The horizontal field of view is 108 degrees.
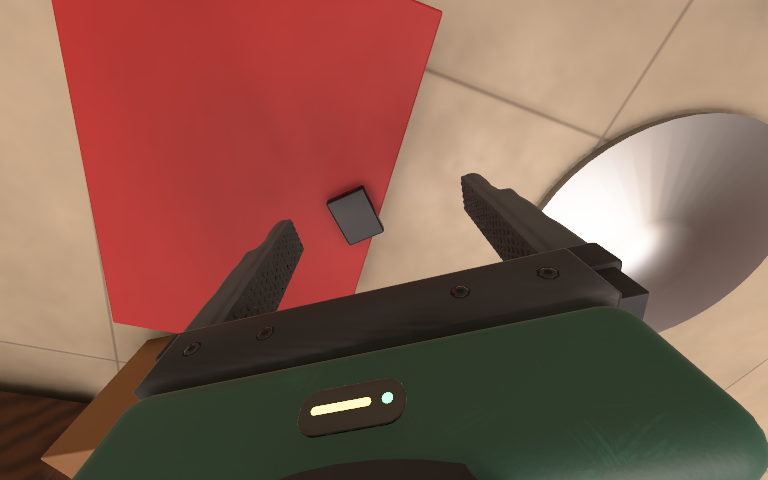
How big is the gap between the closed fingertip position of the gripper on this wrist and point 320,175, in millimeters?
78

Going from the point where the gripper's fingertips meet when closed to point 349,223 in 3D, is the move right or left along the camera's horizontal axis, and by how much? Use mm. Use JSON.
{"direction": "left", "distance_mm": 26}

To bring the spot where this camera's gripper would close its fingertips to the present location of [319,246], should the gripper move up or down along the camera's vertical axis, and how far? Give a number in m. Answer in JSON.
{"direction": "down", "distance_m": 0.023}

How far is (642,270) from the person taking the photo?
414mm

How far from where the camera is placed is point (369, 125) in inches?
8.54

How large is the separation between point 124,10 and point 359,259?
0.778 feet

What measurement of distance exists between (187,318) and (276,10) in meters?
0.30

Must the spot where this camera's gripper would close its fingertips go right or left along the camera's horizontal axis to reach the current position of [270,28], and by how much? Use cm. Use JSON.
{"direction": "left", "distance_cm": 7.1}

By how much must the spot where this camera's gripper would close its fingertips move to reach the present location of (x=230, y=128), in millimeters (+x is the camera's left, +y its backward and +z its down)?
(113, -30, -68)

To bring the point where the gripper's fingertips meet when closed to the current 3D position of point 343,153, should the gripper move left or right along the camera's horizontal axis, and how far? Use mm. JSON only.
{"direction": "left", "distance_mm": 29}

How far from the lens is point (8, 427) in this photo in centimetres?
47.7

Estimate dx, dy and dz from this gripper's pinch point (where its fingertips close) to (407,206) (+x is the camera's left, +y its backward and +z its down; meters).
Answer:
(-0.036, -0.203, -0.029)

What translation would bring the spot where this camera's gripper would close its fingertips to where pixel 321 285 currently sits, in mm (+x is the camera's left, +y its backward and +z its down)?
(60, -102, 63)

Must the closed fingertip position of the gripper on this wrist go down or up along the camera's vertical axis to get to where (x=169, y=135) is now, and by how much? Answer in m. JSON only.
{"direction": "up", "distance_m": 0.063}

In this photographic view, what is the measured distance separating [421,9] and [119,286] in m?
0.36

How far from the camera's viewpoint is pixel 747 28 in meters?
0.30

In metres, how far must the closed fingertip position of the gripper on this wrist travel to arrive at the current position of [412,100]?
0.09

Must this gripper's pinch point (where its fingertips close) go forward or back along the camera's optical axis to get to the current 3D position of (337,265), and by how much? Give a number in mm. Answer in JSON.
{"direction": "forward", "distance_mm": 91}

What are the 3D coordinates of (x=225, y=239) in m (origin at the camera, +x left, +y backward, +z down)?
(0.146, -0.259, 0.000)

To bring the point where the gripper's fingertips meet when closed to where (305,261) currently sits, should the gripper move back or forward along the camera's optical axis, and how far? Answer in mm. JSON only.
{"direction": "forward", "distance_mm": 88}
